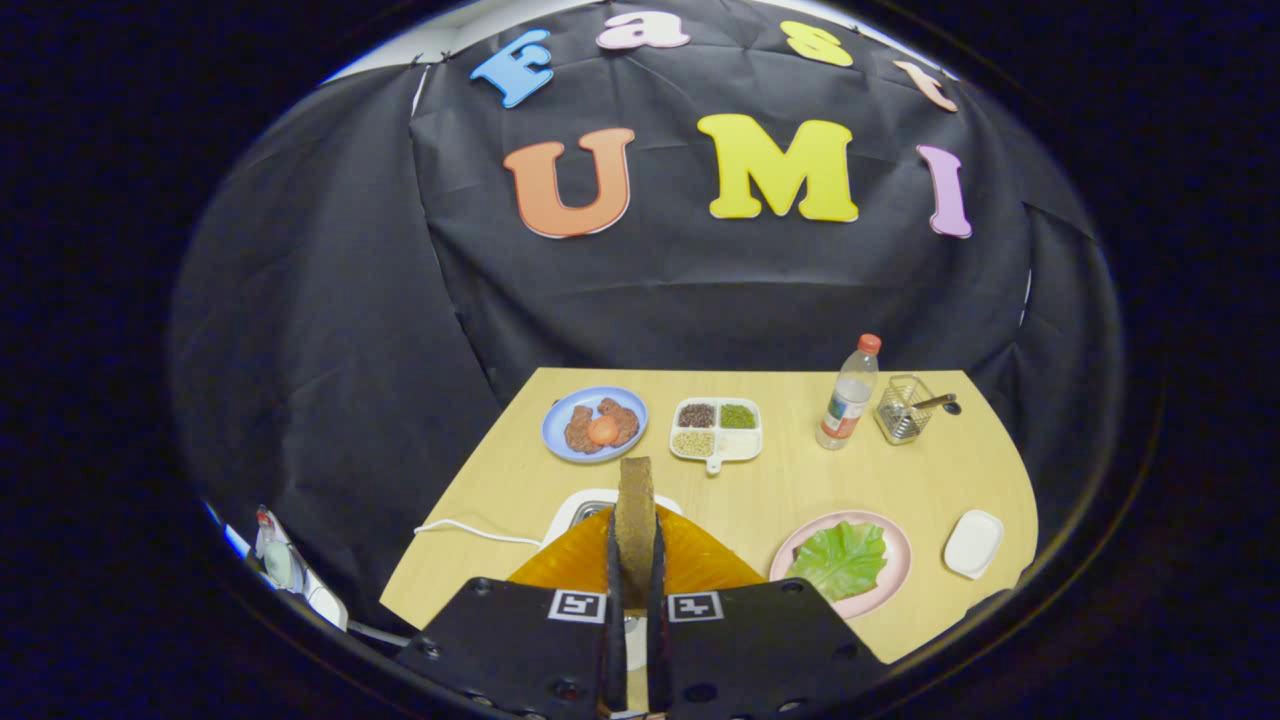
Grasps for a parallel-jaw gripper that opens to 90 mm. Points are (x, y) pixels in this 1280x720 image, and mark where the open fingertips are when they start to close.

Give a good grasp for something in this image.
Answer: [[846, 348], [886, 360]]

